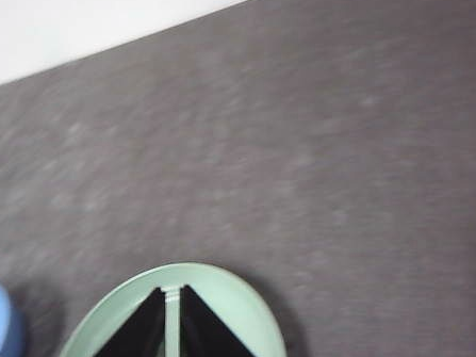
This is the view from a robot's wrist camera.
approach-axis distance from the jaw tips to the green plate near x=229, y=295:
0.222 meters
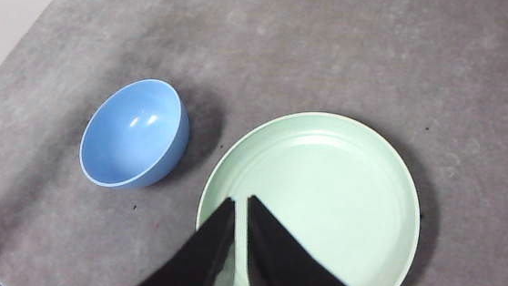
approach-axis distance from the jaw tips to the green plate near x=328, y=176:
0.236 meters
